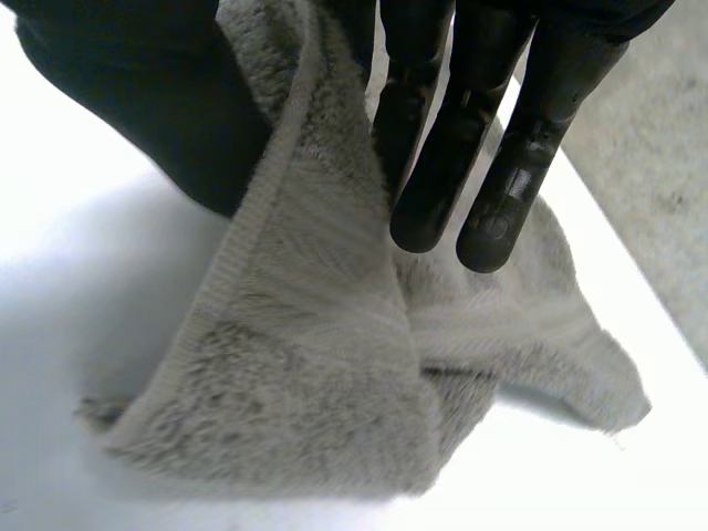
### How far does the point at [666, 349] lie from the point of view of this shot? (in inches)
18.5 in

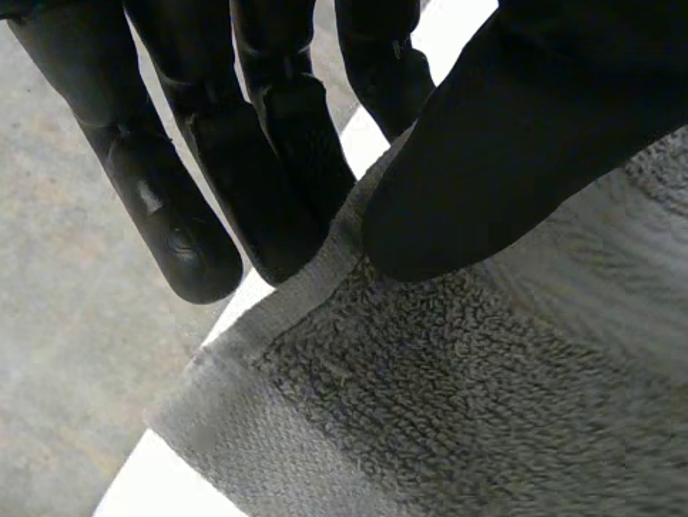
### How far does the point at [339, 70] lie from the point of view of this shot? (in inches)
24.8 in

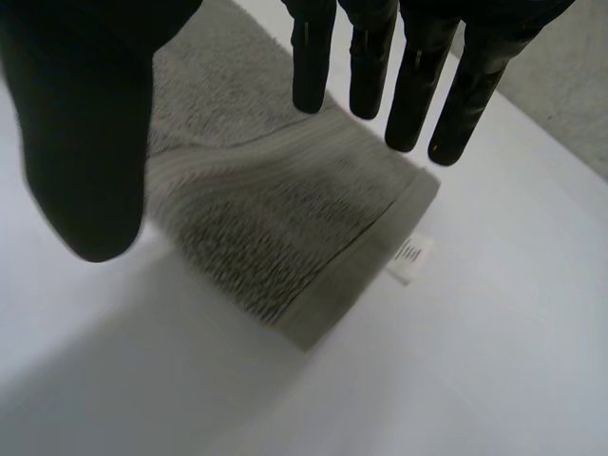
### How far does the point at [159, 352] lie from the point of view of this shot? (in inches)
5.8 in

